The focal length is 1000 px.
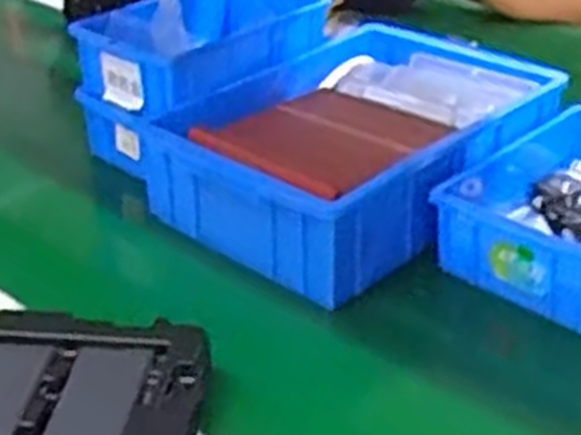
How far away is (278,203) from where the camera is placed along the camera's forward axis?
2.215 feet

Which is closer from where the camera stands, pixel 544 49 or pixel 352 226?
pixel 352 226

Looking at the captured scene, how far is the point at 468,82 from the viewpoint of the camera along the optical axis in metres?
0.81

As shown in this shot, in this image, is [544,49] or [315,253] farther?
[544,49]

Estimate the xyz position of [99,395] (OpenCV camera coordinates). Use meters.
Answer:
(-0.105, 0.097, 0.553)

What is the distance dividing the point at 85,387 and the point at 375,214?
226 millimetres

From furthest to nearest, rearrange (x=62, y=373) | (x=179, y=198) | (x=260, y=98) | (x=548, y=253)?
(x=260, y=98), (x=179, y=198), (x=548, y=253), (x=62, y=373)

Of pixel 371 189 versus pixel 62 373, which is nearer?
pixel 62 373

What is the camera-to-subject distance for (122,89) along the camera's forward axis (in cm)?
82.1

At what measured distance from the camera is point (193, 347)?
583 millimetres

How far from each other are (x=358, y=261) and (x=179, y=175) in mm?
154

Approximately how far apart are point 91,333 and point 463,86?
368 millimetres

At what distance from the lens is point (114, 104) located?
834mm

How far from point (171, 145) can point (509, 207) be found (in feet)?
0.86

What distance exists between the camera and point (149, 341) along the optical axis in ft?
1.94

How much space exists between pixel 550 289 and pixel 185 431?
0.834 ft

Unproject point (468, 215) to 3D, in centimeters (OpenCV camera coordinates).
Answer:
(11.8, -0.2, 67.7)

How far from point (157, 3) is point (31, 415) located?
17.53 inches

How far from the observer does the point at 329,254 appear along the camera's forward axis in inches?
25.92

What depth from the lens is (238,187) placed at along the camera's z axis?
70.0 centimetres

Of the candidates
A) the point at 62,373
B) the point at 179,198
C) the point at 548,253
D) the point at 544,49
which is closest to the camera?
the point at 62,373

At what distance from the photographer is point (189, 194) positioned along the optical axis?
742 mm

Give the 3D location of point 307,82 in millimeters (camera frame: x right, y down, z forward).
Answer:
(16, -123, 904)
